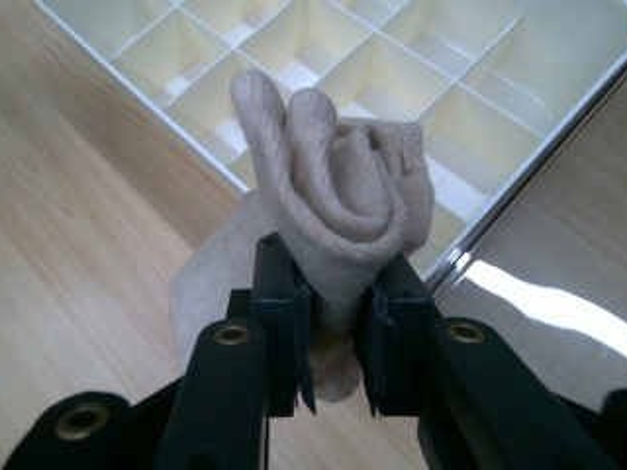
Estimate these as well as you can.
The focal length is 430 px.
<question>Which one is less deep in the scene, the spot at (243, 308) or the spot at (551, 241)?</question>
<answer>Closer: the spot at (243, 308)</answer>
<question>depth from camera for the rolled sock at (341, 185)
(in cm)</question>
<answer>Estimated at 8.6 cm.</answer>
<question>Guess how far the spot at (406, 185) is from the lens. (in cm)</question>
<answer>About 9.1 cm.</answer>
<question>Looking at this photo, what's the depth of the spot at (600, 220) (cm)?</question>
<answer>Around 26.1 cm.</answer>
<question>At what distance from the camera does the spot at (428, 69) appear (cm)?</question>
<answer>It's about 25.4 cm away.</answer>
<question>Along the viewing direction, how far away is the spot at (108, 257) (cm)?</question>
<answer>Depth: 26.9 cm.</answer>
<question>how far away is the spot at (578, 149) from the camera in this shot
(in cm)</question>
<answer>Somewhere near 27.5 cm.</answer>
